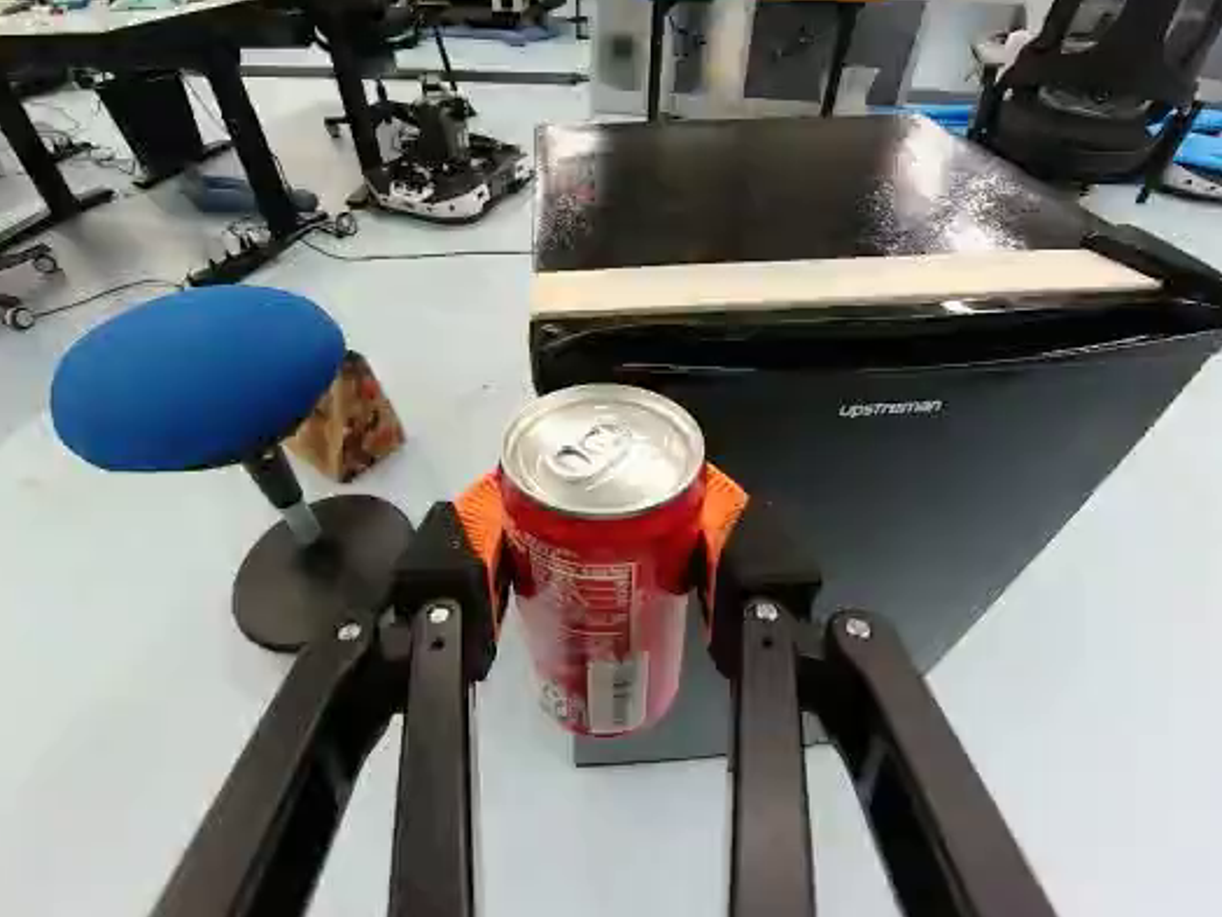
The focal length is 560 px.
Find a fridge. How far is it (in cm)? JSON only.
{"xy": [880, 467], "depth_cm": 41.9}
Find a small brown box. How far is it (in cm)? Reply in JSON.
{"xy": [348, 421], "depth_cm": 117.1}
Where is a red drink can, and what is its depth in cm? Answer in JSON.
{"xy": [595, 607], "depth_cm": 14.6}
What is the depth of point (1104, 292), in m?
0.371
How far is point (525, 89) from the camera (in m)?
3.760
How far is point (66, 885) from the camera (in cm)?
70.5
